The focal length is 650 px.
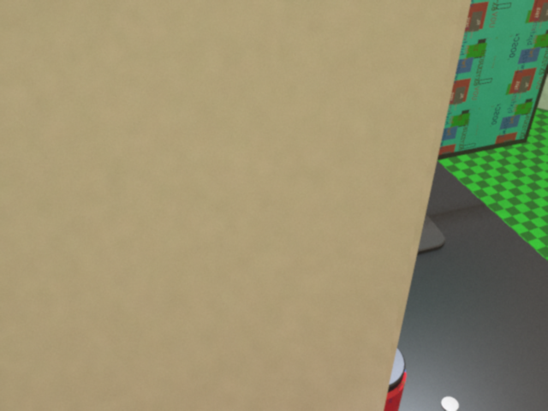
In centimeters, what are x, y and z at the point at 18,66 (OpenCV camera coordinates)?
(-11.9, -6.5, 30.0)

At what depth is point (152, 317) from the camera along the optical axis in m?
0.428

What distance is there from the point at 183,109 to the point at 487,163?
2.650 meters

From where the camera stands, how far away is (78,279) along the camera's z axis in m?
0.390

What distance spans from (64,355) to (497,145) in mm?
893

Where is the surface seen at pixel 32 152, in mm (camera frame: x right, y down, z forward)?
(-123, -27, 330)

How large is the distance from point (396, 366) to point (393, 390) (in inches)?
1.13

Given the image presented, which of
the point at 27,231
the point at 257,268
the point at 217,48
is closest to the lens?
the point at 217,48

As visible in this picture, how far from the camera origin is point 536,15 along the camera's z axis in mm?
973

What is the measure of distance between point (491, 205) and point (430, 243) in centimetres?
158.1

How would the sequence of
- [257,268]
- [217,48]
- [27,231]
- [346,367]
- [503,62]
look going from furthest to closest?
[503,62] > [346,367] > [257,268] > [27,231] > [217,48]

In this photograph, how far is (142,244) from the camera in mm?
387

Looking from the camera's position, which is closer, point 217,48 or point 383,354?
point 217,48

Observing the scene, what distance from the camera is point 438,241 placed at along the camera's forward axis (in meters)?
1.112

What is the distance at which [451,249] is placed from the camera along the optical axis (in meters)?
1.111

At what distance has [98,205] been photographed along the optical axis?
36.1 centimetres

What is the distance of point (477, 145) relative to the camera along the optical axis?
1101 millimetres

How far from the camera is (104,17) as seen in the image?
297 millimetres

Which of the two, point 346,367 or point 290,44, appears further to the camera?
point 346,367

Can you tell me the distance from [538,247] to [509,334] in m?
1.544

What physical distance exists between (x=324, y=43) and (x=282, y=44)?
2.3cm

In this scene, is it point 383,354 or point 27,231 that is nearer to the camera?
point 27,231

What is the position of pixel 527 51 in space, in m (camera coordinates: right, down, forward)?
(0.396, -0.241, 1.011)
